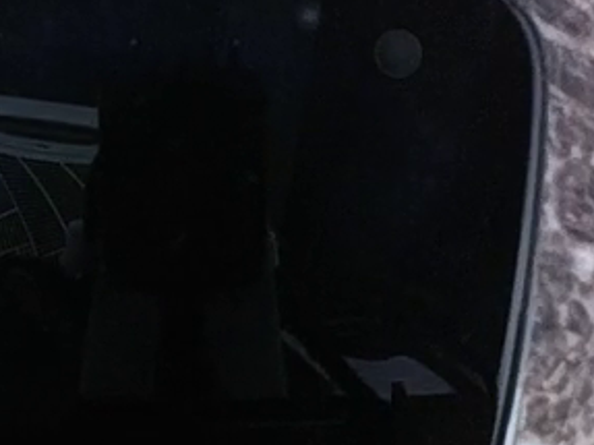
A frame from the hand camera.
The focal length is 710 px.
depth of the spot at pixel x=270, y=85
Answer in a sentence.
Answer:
From the lens, the spot at pixel x=270, y=85 is about 90 mm away.
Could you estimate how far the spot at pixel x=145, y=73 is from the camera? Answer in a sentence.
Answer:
From the viewpoint of this photo, the spot at pixel x=145, y=73 is 87 mm away.
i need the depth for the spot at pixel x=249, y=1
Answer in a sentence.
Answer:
From the viewpoint of this photo, the spot at pixel x=249, y=1 is 89 mm away.
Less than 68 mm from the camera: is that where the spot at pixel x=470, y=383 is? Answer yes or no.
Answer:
No
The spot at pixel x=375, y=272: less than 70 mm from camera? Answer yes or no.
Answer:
No
